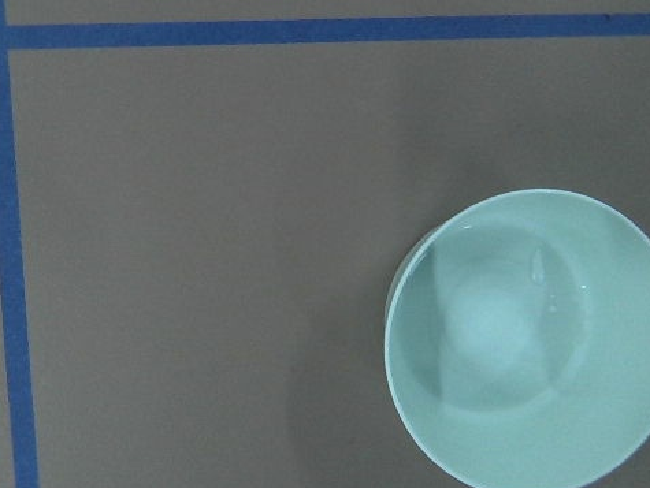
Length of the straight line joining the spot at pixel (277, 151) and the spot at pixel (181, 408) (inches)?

4.8in.

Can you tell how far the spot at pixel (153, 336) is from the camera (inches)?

10.8in.

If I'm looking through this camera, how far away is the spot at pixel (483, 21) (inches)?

11.1in.

